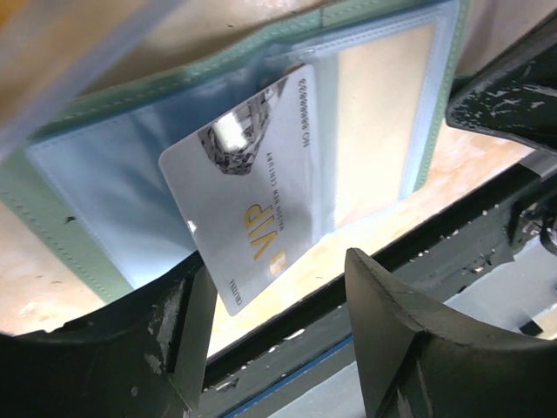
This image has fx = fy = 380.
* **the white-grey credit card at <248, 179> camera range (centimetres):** 13
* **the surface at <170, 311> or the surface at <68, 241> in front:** surface at <170, 311>
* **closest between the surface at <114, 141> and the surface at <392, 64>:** surface at <114, 141>
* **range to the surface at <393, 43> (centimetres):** 12
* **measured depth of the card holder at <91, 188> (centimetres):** 12
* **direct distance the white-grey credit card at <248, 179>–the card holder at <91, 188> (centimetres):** 5
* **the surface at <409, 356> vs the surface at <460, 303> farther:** surface at <460, 303>
